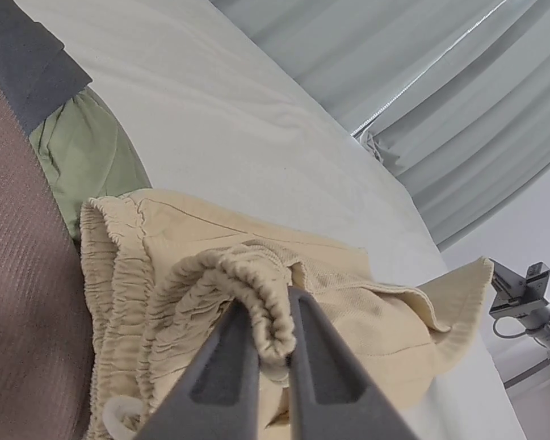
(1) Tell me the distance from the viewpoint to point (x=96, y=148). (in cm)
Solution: 17.5 centimeters
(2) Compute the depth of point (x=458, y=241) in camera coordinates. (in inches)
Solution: 80.2 inches
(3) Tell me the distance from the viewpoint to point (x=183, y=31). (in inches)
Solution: 18.9 inches
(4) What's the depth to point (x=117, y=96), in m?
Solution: 0.262 meters
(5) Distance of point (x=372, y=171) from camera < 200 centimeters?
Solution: yep
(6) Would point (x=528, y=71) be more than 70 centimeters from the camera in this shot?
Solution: yep
